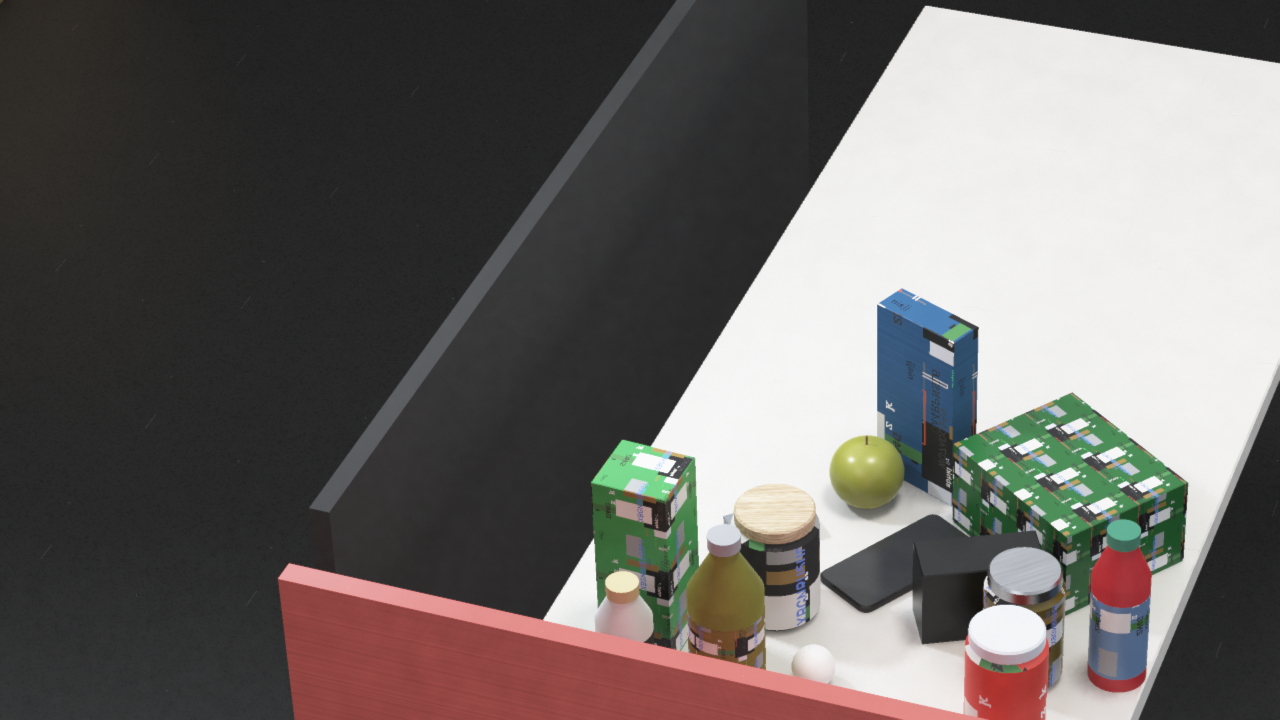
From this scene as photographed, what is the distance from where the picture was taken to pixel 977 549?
3.48 meters

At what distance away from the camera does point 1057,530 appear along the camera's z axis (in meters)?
3.48

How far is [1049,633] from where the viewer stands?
3392mm

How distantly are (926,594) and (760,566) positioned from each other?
154 mm

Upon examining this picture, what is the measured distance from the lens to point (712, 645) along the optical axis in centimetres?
334.6

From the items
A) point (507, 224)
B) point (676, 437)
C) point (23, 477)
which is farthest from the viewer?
point (507, 224)

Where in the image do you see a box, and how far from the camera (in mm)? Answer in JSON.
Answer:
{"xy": [1068, 489], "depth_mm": 3521}

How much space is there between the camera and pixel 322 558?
3435mm

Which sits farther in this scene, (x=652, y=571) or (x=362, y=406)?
(x=362, y=406)

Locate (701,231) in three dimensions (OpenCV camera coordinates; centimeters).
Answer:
(6.9, -14.5, 427.4)

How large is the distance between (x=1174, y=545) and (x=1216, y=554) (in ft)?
4.38

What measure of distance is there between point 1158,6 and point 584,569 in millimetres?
2642

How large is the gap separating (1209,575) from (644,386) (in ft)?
3.29

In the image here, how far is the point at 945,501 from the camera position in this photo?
144.14 inches

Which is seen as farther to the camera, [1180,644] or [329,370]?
[329,370]

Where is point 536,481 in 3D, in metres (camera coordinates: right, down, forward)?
(-0.107, 0.125, 3.907)

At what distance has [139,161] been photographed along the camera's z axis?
18.752 feet

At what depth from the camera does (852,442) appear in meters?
3.64
